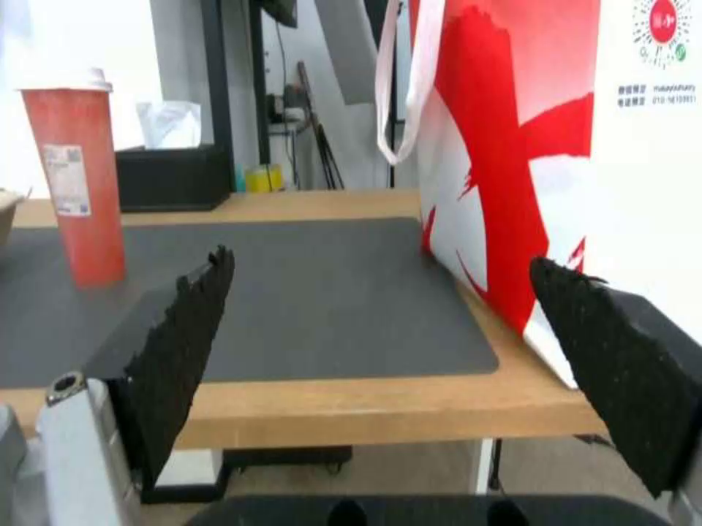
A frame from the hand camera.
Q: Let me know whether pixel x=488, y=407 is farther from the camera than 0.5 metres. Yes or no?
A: No
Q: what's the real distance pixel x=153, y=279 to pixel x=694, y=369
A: 0.493 metres
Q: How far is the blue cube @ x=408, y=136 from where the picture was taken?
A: I don't see the blue cube anywhere in the frame.
